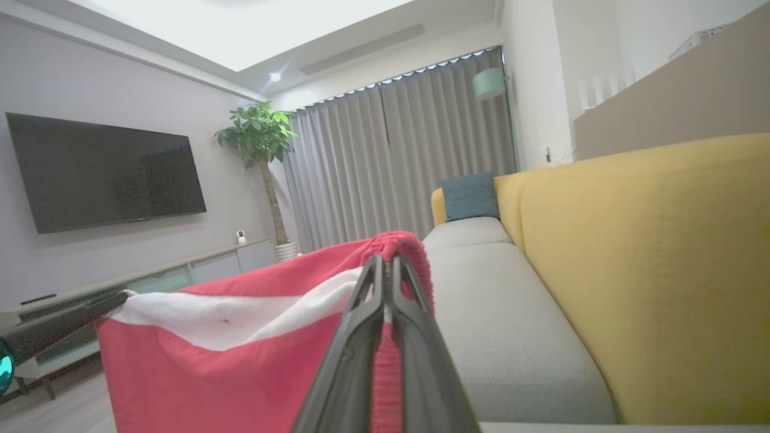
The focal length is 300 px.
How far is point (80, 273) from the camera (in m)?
1.859
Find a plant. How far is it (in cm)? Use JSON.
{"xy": [257, 134], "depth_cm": 327.1}
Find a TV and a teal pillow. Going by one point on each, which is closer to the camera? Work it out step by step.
TV: at (108, 175), depth ≈ 203.3 cm
Teal pillow: at (469, 190), depth ≈ 262.7 cm
Depths: 203.3 < 262.7
Answer: TV
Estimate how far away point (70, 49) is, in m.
1.936
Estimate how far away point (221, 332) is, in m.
0.169
